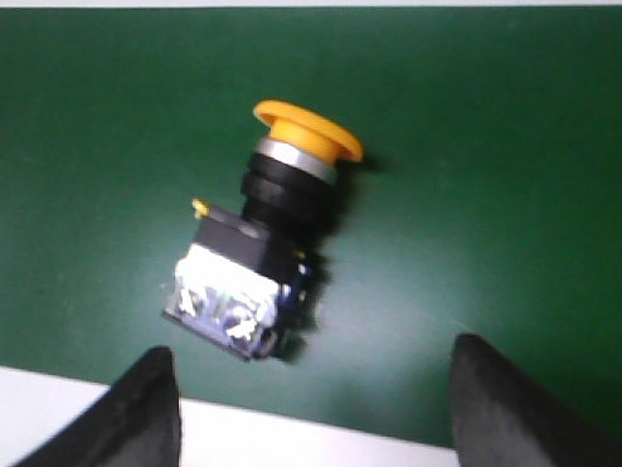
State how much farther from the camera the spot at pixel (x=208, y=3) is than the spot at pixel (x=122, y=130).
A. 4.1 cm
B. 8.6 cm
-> A
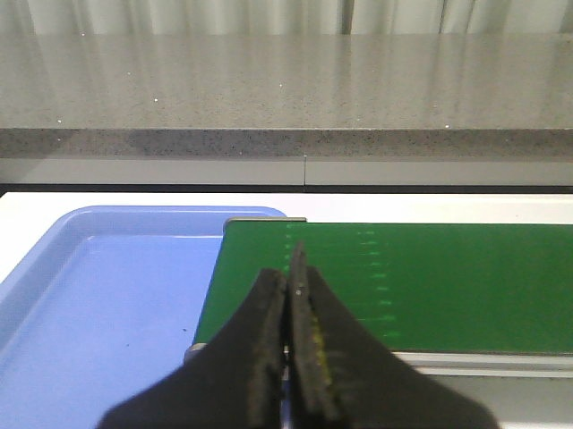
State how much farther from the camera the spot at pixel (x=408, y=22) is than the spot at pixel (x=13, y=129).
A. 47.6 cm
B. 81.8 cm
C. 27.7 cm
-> A
